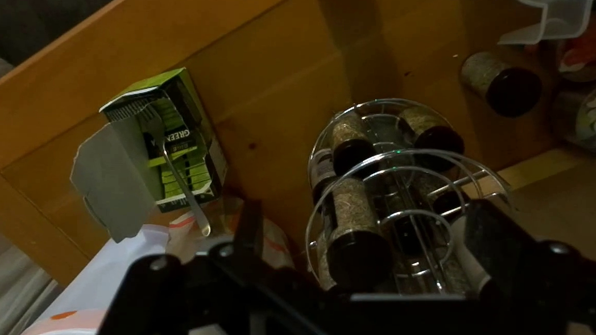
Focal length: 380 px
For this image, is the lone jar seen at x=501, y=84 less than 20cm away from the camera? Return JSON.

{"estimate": false}

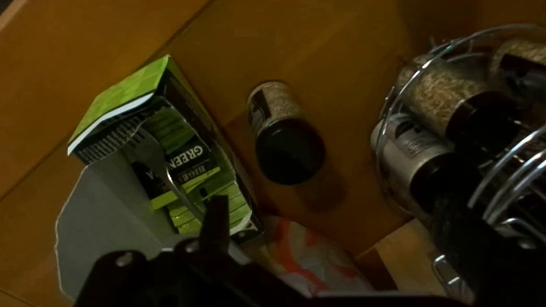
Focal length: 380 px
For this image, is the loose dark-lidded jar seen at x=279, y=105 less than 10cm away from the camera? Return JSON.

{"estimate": false}

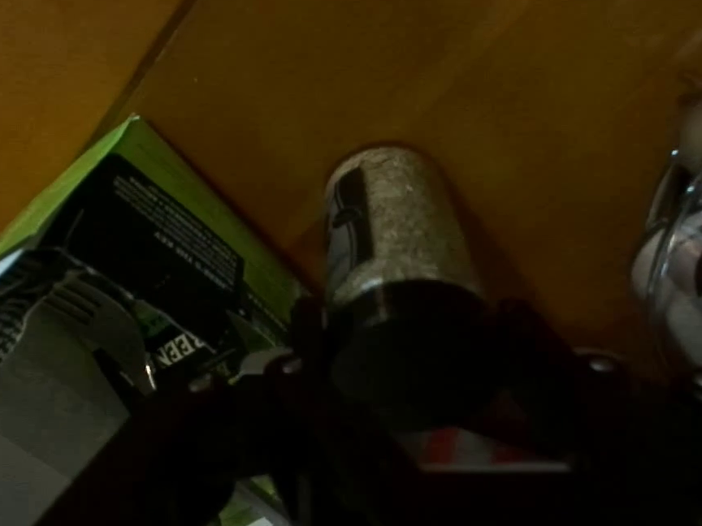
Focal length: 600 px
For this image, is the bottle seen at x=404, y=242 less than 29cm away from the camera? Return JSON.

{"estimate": true}

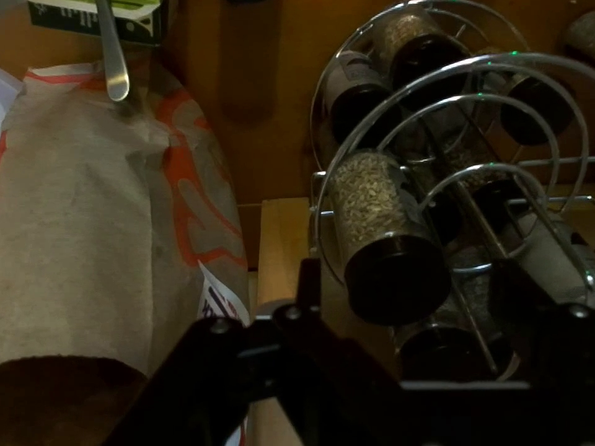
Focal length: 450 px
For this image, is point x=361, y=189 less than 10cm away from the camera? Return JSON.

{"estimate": false}

